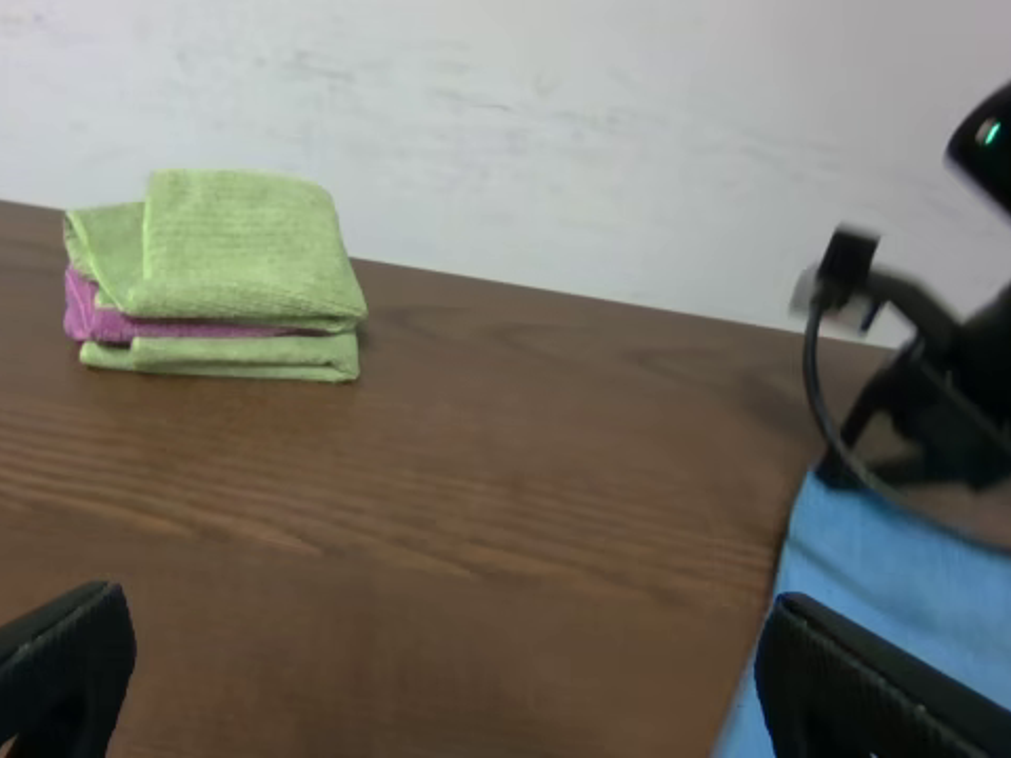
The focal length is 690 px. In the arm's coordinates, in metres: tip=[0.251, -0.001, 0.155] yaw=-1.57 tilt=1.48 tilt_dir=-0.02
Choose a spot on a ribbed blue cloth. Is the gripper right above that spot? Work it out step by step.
Ribbed blue cloth: at (999, 617)
Spot straight below the gripper: below the picture
Gap right in the picture ≈ 0.324 m
Gap up in the picture ≈ 0.175 m
Picture right, in the arm's axes = (cos(yaw), sin(yaw)) = (cos(-1.57), sin(-1.57)) = (0.001, -1.000)
Picture up, in the arm's axes = (-sin(yaw), cos(yaw)) = (1.000, 0.001)
Move = gap right * picture right + gap up * picture up = 0.324 * (0.001, -1.000) + 0.175 * (1.000, 0.001) = (0.175, -0.324) m
Target = tip + move = (0.251, -0.001) + (0.175, -0.324) = (0.426, -0.325) m
Length of the move = sqrt(0.175^2 + (-0.324)^2) = 0.368 m
Lined up (within 0.02 m)? 0.368 >= 0.02, so no
